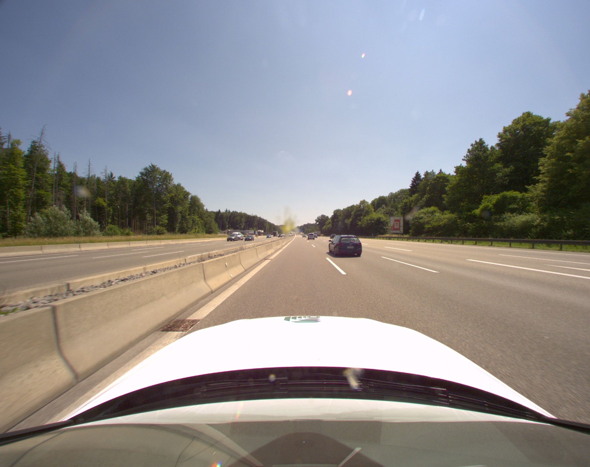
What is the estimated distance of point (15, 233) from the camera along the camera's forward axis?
40017mm

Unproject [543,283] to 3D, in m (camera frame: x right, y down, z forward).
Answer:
(7.08, 1.45, 6.38)

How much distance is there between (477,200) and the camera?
38.2 metres

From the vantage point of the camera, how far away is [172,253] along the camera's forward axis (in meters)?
19.8

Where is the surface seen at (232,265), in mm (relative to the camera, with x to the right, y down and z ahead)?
(-2485, 1218, 8279)

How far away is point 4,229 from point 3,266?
143ft

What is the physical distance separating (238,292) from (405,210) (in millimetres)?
76682

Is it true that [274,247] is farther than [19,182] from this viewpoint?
No

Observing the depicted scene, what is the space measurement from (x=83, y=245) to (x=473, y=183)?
56.3 m

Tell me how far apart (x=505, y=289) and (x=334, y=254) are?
35.7 feet

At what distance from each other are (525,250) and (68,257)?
1396 inches

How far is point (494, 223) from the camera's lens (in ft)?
91.7

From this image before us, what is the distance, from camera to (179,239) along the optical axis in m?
44.6

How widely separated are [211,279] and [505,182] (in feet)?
143

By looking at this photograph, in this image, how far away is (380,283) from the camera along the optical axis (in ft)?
22.4

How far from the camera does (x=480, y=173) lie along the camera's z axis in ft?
114

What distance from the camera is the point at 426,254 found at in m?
15.2

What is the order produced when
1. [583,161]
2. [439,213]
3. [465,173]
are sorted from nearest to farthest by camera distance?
[583,161] < [465,173] < [439,213]

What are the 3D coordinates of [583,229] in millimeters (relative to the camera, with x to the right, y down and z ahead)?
(24736, -271, 19213)

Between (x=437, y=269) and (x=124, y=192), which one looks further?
(x=124, y=192)

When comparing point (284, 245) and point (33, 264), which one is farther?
point (284, 245)

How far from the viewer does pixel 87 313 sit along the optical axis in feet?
8.75

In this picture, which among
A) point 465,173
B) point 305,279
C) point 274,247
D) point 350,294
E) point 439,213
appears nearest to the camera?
point 350,294
